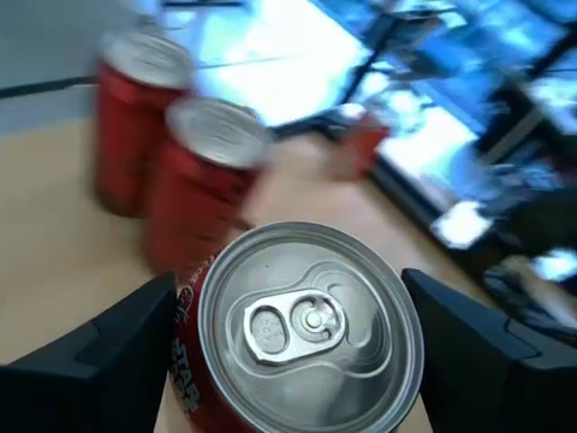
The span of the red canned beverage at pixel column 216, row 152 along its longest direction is 11.6 centimeters.
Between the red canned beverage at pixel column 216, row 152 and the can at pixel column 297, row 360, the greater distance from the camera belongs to the red canned beverage.
